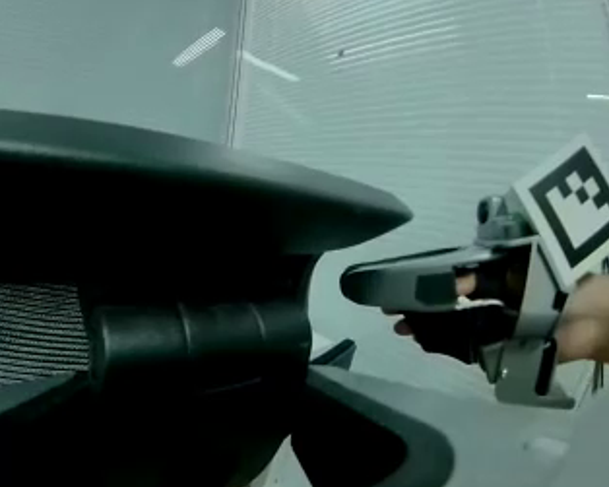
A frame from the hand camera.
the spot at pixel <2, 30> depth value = 0.413 meters
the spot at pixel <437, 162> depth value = 0.679 meters
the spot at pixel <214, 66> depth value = 0.998 meters
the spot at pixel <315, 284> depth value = 0.886 meters
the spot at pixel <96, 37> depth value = 0.638 meters
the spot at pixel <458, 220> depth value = 0.657 meters
